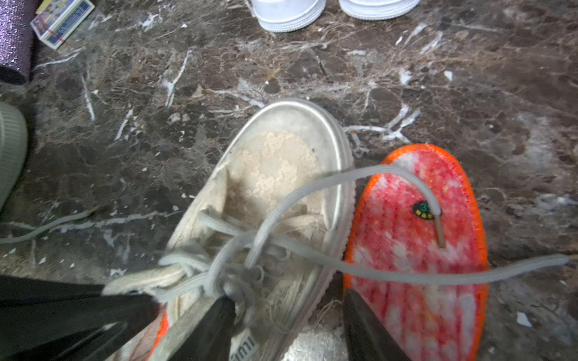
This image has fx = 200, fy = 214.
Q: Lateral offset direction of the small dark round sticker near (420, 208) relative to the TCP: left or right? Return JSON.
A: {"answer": "right"}
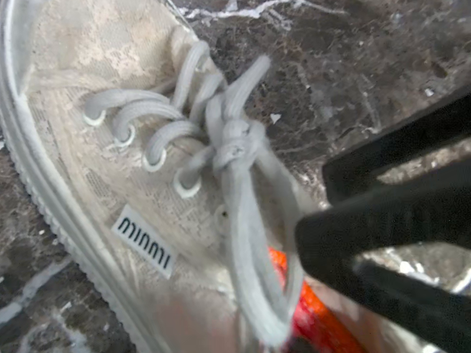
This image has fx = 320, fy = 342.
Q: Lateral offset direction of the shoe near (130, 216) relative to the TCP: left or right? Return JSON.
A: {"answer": "left"}
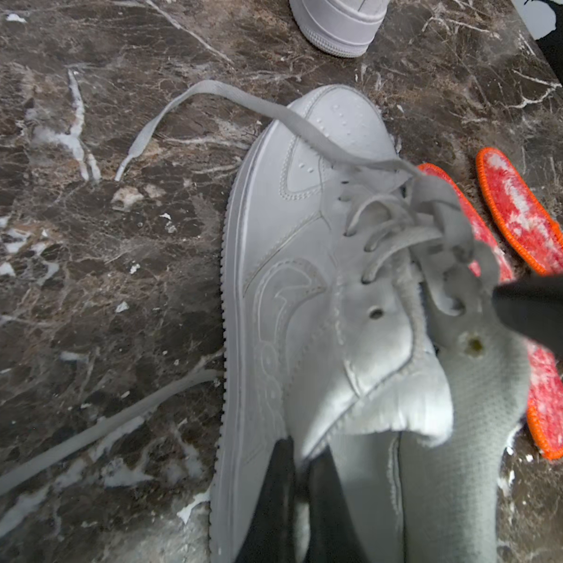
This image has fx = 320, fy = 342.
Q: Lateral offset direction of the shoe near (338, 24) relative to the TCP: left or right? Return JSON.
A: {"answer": "right"}
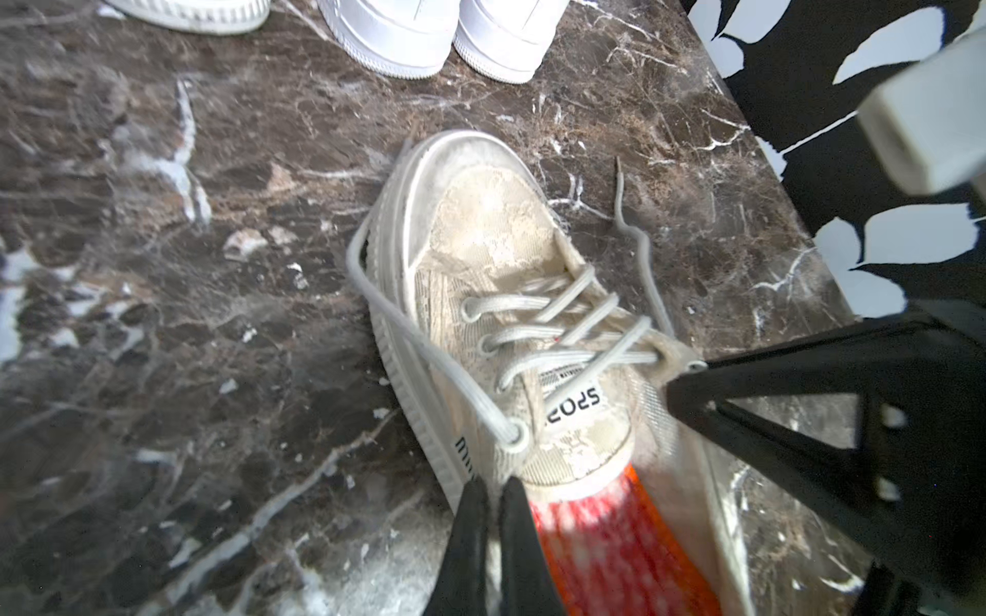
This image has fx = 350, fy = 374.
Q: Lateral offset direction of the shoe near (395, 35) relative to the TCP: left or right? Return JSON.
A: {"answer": "left"}
